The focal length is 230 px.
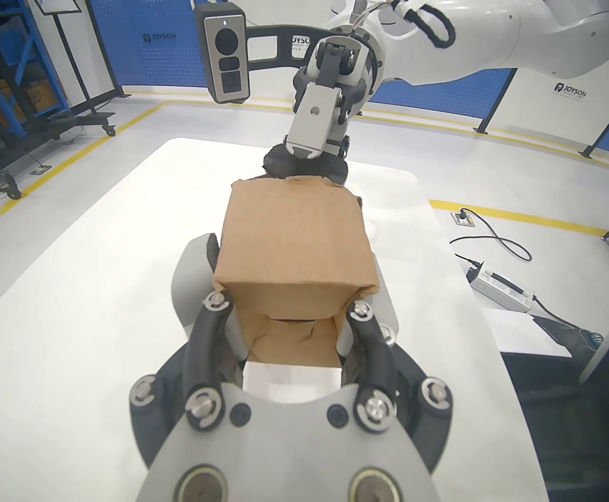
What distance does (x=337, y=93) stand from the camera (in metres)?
0.14

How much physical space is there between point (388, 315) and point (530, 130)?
422.1cm

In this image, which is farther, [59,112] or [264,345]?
[59,112]

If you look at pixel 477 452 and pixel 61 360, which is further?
pixel 61 360

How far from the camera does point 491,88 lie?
2327mm

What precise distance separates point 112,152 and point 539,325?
2.60 metres

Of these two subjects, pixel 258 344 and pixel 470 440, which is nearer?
pixel 258 344

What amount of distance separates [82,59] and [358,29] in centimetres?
361.4

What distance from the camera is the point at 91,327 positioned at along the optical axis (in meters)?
0.23

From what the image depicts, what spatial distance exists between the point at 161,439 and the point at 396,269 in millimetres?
327

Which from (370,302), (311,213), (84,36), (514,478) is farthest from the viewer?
(84,36)

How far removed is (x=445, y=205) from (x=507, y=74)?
2164 millimetres

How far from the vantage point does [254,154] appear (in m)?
0.52

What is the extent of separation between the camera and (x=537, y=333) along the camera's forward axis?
1.742ft

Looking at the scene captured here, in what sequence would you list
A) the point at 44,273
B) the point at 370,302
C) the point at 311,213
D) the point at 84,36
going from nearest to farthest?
the point at 370,302 → the point at 311,213 → the point at 44,273 → the point at 84,36

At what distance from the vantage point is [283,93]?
102.15 inches

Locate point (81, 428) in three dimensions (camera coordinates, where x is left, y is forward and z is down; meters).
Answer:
(0.176, 0.172, 0.145)

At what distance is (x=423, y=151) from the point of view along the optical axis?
2.10m

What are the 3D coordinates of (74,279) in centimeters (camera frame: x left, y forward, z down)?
(26.7, 26.8, 3.0)

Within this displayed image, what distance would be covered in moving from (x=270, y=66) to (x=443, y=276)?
34.3 cm

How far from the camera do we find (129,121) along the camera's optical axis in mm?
2181

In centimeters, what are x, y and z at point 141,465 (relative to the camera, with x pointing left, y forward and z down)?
(11.6, 16.2, 16.3)

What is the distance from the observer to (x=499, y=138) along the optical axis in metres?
2.50
